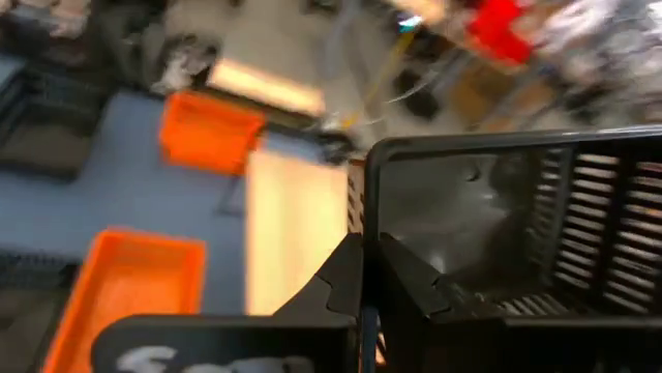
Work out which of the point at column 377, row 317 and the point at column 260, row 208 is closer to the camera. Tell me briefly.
the point at column 377, row 317
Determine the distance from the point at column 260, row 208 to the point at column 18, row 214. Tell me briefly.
Roughly 27.8 cm.
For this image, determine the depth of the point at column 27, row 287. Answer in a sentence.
It's roughly 34.2 cm from the lens.
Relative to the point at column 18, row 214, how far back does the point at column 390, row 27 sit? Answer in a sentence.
The point at column 390, row 27 is 341.3 cm farther back.
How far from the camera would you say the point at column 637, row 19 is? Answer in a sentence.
The point at column 637, row 19 sits about 271.7 cm away.
